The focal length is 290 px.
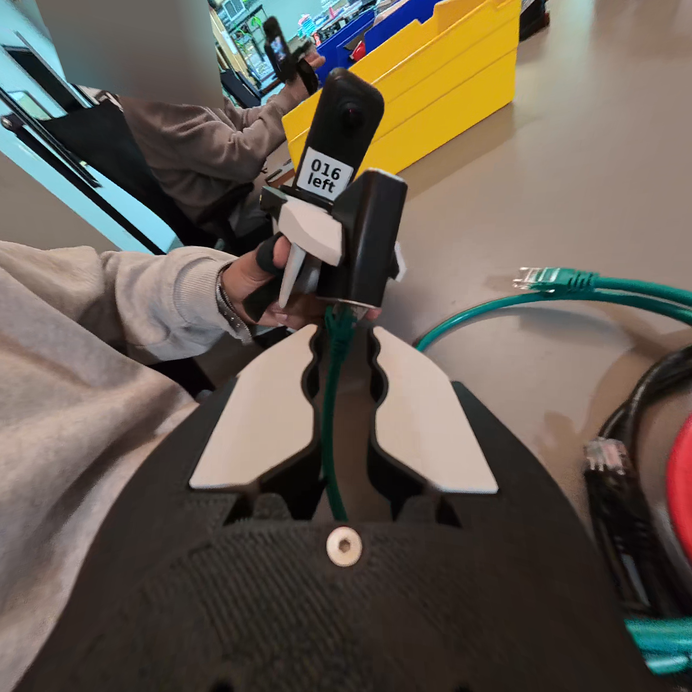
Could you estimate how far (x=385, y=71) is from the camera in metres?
0.464

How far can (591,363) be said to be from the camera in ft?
0.501

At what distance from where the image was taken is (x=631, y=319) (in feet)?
0.513

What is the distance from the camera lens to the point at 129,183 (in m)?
0.945

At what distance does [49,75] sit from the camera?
3.373 meters

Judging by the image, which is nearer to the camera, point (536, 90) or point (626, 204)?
point (626, 204)

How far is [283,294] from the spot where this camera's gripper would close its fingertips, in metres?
0.049

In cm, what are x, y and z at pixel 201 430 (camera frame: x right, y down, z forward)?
(-3.8, 2.2, 7.6)

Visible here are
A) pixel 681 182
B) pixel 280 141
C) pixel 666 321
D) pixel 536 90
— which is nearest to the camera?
pixel 666 321

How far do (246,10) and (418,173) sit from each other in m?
6.502

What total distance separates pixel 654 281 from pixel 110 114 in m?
1.473

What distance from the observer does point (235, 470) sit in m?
0.067

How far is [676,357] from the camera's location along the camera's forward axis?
5.06 inches

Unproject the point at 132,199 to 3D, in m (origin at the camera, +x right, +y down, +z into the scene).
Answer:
(-2.454, -1.677, 3.331)

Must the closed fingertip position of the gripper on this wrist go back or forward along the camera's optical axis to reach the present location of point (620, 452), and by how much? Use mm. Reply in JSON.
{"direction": "back", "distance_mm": 31}

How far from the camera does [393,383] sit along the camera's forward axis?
0.309 feet

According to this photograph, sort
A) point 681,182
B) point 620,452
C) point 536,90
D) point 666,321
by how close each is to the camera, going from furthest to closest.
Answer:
point 536,90, point 681,182, point 666,321, point 620,452

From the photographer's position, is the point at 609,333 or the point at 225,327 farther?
the point at 225,327

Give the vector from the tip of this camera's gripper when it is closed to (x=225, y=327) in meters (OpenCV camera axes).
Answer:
(-0.116, -0.010, 0.135)

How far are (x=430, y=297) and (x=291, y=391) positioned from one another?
0.177 m

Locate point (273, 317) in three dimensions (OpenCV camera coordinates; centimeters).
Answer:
(-6.3, -2.5, 25.4)

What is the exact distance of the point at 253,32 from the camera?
435.3cm

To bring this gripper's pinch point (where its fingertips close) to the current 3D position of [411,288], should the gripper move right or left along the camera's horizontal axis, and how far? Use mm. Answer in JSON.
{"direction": "right", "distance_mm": 57}

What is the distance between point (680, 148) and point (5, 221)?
4181 millimetres

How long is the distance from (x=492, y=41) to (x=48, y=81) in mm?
5439

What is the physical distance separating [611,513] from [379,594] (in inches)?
4.47

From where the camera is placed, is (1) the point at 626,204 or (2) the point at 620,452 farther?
(1) the point at 626,204
